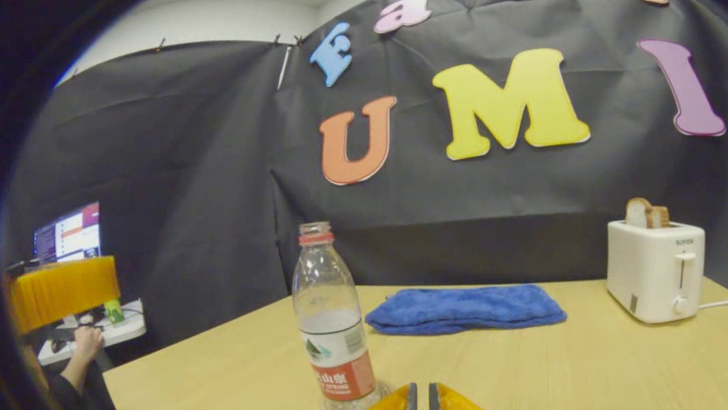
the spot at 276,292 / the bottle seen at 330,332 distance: 0.96 meters
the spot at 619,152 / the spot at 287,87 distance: 1.18 meters
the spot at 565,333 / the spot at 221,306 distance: 1.11 meters
